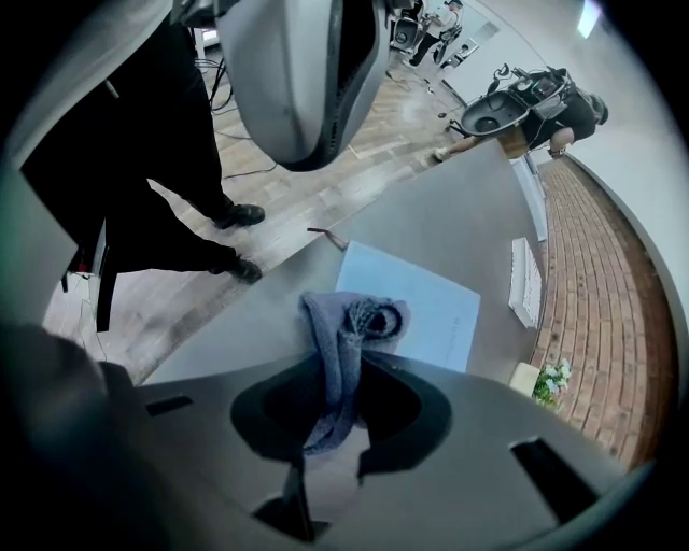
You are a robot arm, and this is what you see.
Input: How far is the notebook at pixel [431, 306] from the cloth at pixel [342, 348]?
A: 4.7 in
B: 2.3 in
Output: A
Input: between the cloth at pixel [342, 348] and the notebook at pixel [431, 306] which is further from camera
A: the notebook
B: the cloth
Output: A
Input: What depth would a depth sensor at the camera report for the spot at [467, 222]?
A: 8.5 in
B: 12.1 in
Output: A
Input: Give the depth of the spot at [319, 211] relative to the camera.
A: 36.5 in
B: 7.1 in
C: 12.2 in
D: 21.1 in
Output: A
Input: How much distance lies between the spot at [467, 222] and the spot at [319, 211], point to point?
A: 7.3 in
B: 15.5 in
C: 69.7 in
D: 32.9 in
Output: D
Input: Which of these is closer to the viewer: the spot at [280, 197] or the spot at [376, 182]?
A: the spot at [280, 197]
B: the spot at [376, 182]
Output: A
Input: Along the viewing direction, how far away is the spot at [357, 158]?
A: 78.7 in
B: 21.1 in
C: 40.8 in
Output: C
